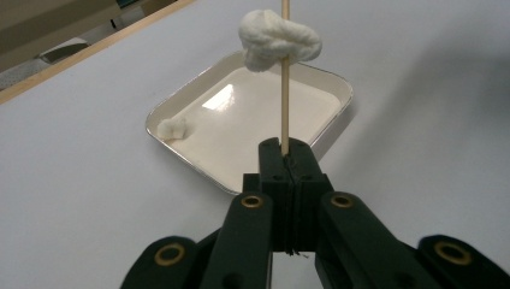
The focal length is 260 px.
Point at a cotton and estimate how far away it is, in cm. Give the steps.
Pixel: (274, 39)
Edges: (244, 44), (309, 28)
Span in the image = √((309 − 244)² + (44 − 28)²) = 67 px
Real span ≈ 2.6 cm
Depth = focal length × real span ÷ span in the image = 260 × 2.6 ÷ 67 = 10.1 cm
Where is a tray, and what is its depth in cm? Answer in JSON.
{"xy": [227, 102], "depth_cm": 26.7}
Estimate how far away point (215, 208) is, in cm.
19.2
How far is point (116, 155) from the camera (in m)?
0.244
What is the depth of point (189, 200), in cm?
20.0
